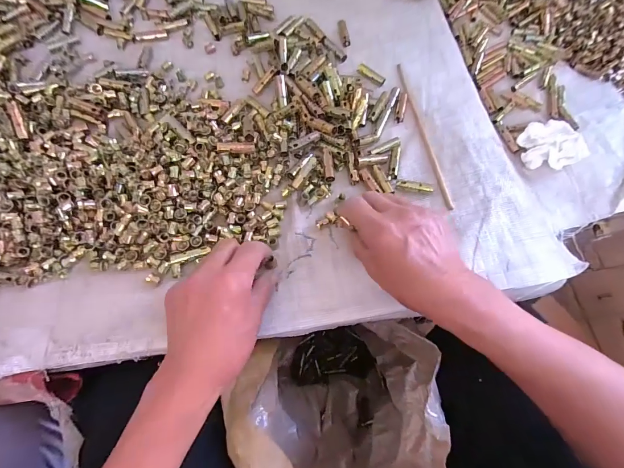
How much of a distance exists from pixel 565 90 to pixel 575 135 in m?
0.09

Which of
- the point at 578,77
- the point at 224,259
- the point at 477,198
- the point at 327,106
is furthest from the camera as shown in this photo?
the point at 578,77

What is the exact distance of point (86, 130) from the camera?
15.12 inches

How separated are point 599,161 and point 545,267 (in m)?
0.16

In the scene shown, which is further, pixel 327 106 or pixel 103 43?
pixel 103 43

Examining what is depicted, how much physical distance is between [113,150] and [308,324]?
0.29 meters

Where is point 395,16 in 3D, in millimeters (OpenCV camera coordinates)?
(123, -319, 477)

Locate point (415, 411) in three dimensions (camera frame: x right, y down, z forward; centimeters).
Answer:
(11.2, 19.2, 35.1)

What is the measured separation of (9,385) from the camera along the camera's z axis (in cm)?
29.0

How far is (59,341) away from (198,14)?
1.474 feet

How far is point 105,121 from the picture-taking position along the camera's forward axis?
392 millimetres

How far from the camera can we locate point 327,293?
0.32 meters

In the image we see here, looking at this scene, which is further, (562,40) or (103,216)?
(562,40)

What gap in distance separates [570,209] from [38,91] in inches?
25.26

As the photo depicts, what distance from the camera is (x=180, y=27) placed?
17.81 inches

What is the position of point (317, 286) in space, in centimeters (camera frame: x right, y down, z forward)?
(0.6, 5.3, 32.5)

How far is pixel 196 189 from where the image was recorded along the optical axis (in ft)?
1.13

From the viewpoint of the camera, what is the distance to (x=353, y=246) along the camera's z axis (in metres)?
0.34

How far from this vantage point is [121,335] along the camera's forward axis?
298mm

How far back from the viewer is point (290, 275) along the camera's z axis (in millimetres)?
329

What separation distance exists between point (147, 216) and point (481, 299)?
32.0 cm

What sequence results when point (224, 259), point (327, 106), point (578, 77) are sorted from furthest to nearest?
point (578, 77) > point (327, 106) > point (224, 259)

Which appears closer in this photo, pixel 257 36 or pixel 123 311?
pixel 123 311
